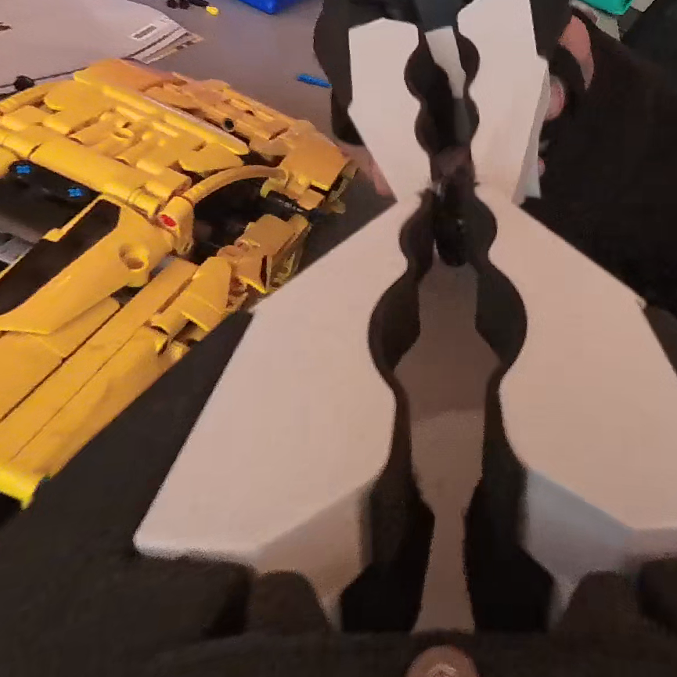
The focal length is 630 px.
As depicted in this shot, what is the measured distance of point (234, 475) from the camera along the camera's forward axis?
0.08 m

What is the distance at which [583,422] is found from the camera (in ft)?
0.25

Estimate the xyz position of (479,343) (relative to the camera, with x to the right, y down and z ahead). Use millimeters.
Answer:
(72, 1, 306)

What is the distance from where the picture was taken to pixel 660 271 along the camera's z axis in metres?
0.35

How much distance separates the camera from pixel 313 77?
0.47 m

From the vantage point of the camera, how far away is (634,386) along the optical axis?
0.255 feet

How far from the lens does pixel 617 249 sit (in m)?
0.35

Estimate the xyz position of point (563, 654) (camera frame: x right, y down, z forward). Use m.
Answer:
(0.019, 0.025, 0.053)

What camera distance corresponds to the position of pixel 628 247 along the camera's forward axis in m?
0.35

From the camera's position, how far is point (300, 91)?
0.45m

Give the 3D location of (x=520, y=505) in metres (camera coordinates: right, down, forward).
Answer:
(0.021, 0.018, 0.072)

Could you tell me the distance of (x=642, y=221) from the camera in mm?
338
